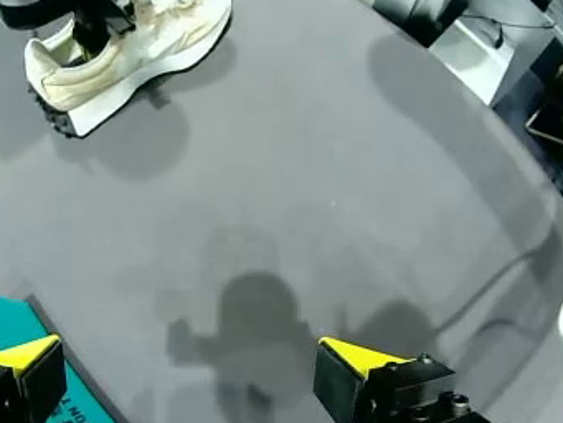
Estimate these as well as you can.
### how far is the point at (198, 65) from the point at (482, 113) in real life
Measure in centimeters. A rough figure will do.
roughly 41 centimetres

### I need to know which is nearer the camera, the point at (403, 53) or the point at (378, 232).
the point at (378, 232)

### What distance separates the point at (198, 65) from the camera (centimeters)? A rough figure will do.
roughly 40 centimetres

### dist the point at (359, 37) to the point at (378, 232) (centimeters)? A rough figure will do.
roughly 28 centimetres

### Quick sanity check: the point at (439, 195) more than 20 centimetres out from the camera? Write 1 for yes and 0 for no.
1

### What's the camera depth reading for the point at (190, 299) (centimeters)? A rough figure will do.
roughly 31 centimetres

